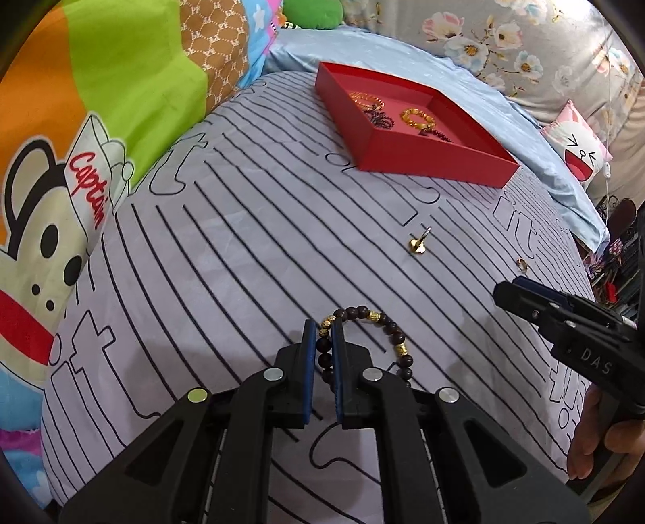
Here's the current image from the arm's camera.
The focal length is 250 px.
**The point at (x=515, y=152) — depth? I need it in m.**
Close to 0.41 m.

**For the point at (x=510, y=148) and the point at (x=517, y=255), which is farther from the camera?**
That's the point at (x=510, y=148).

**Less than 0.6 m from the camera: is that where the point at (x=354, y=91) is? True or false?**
True.

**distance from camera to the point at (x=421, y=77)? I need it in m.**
The camera is 0.44 m from the point at (x=421, y=77).

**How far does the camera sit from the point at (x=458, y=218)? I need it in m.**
Looks like 0.22 m.

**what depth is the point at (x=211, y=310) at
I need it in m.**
Looks like 0.13 m.

